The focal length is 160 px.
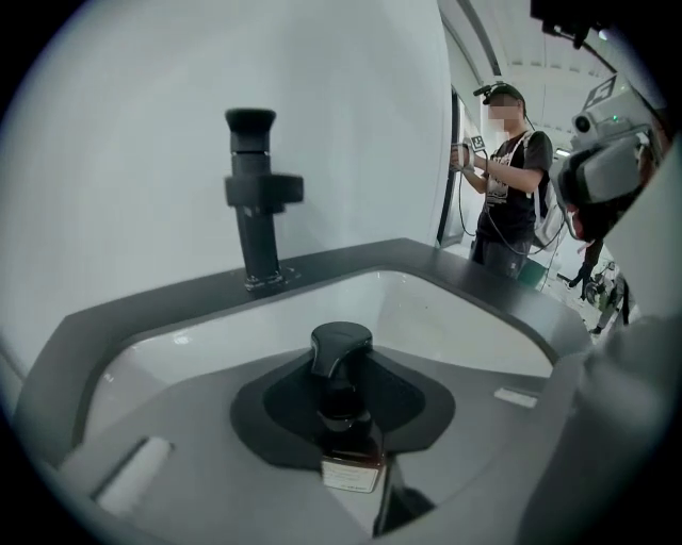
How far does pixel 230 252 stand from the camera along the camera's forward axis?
0.23 meters

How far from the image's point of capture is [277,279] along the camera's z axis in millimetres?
213

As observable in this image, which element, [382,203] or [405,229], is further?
[405,229]

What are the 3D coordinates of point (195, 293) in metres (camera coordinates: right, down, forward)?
(-0.191, 0.029, 0.167)

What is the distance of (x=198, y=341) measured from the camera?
0.14 m

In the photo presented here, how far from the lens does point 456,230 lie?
62.00 inches

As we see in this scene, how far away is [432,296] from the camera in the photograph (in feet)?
0.80

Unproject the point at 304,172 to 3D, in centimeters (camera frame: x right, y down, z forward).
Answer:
(-6.4, -17.1, 24.8)

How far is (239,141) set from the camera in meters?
0.12

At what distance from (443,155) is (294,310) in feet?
2.39

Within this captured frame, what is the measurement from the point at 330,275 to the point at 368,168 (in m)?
0.26

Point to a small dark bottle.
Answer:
(347, 420)

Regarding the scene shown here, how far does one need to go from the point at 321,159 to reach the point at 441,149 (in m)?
0.52

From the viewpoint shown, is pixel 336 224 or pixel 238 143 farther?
pixel 336 224

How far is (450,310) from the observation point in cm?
21.9

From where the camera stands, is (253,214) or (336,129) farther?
(336,129)

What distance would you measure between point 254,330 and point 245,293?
0.05 metres

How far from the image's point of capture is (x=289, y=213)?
26.2cm
